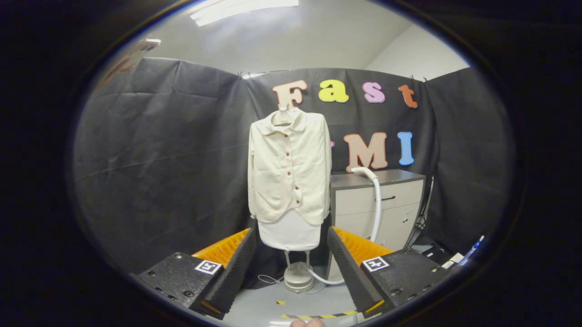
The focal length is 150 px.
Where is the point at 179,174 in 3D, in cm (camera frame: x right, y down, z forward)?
(-58.6, 2.8, 59.7)

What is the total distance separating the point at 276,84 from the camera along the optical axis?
3.446 ft

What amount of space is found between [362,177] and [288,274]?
3.208 feet

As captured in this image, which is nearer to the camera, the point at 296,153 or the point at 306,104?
the point at 296,153

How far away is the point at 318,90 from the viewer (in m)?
1.015

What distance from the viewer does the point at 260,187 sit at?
2.493 feet

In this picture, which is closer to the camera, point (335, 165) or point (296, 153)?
point (296, 153)

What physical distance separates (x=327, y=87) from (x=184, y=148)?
3.671 feet

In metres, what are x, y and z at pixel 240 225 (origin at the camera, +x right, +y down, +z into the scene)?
(-0.340, 0.412, 0.841)

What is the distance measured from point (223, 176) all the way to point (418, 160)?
1514 mm

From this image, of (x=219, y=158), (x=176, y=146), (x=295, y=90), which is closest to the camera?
(x=176, y=146)

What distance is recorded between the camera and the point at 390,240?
66.3 centimetres

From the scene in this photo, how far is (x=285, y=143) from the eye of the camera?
72.6 cm

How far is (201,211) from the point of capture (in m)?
0.679

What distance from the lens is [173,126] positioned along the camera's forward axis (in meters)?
0.562

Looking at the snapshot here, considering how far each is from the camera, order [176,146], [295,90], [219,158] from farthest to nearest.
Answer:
1. [295,90]
2. [219,158]
3. [176,146]

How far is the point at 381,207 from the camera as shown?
2.138 ft

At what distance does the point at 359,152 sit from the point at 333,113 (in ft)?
1.285

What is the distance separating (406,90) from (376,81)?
13.03 inches

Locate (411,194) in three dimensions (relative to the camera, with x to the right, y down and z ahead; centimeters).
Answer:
(64.0, 15.7, 61.3)

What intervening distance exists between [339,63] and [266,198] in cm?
146.4

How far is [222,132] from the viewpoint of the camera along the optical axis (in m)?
0.861
